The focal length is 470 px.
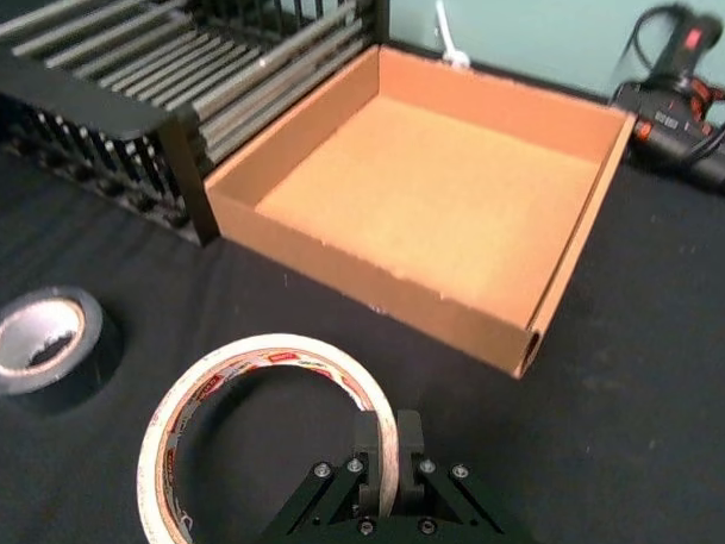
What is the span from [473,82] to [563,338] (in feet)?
0.677

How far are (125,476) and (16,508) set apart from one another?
0.044 meters

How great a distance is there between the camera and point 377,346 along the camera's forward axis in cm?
24.1

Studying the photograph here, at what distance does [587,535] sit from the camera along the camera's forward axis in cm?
18.1

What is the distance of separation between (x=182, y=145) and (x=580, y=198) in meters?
0.246

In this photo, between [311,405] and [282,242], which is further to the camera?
[282,242]

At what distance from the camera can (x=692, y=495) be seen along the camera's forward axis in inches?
7.44

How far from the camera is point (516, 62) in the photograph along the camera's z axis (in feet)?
1.389

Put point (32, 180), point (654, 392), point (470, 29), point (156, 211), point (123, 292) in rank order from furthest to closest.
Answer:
point (470, 29)
point (32, 180)
point (156, 211)
point (123, 292)
point (654, 392)

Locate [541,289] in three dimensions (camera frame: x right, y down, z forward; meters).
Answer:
(0.100, 0.010, 0.260)

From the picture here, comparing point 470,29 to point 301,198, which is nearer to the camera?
point 301,198

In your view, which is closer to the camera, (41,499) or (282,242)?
(41,499)

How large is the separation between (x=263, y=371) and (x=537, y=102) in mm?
262

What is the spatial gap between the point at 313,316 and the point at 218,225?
0.288 feet

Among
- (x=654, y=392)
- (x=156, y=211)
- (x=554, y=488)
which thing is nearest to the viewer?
(x=554, y=488)

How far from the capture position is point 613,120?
31.1 cm

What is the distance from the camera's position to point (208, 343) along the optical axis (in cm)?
24.6

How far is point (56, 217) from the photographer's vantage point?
1.037 feet

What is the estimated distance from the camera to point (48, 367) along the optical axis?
0.693 feet

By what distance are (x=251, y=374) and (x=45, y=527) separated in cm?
10.2

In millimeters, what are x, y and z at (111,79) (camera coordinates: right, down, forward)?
(-217, -167, 409)

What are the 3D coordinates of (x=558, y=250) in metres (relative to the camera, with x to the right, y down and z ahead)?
(0.118, -0.013, 0.279)

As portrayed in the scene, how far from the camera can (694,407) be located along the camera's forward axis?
0.213 m
